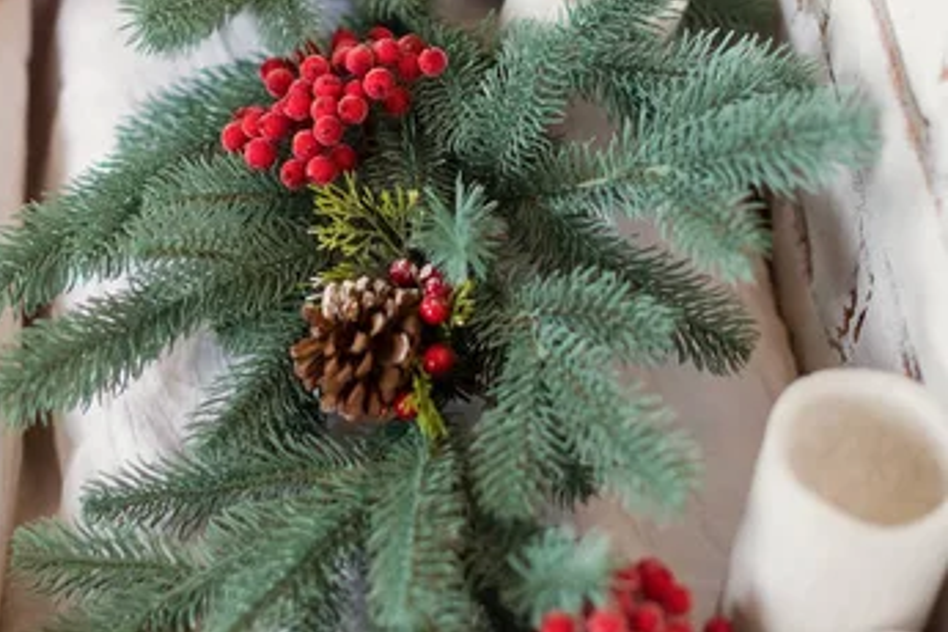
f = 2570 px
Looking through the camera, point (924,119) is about 38 inches away.
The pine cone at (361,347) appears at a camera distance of 38 inches.
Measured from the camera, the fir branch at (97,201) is 41 inches away.
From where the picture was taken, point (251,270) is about 39 inches away.
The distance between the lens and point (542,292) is 38 inches.
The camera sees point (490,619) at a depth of 37 inches.
